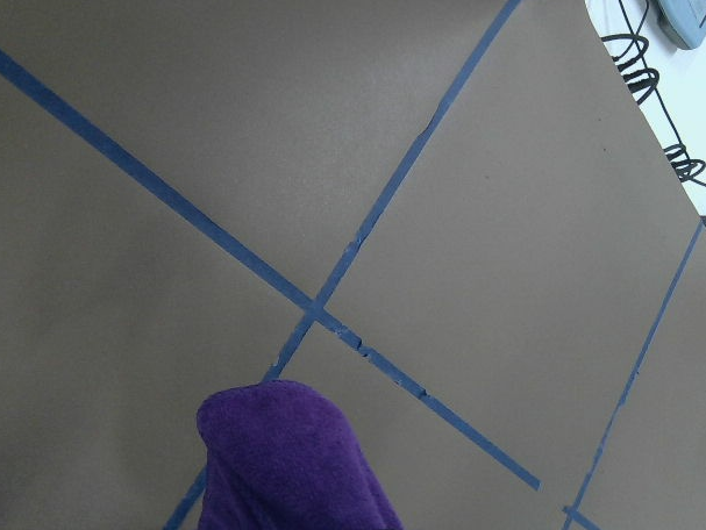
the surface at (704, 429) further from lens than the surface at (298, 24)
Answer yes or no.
yes
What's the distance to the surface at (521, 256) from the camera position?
About 499 mm.
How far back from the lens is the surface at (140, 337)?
Approximately 320 mm.
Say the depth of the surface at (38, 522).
Roughly 297 mm.
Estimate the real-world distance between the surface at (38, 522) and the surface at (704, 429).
That's roughly 781 mm.
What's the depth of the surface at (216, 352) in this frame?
It's 346 mm away.
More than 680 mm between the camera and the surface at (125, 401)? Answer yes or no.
no
